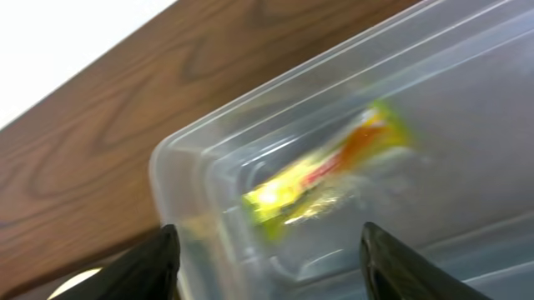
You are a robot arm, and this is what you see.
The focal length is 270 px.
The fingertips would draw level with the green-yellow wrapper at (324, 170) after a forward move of 10.5 cm.
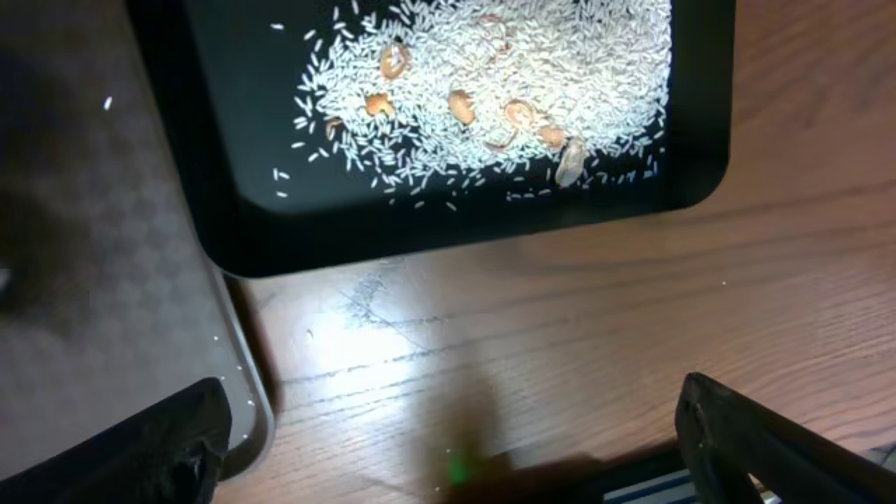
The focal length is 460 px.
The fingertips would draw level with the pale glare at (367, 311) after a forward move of 17.1 cm.
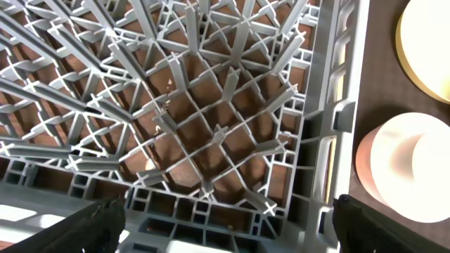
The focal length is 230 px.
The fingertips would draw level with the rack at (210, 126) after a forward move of 17.9 cm.
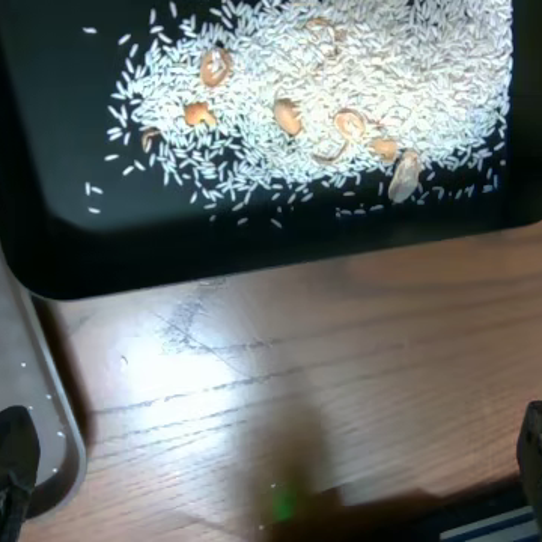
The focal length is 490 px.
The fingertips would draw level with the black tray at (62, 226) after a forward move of 17.0 cm.
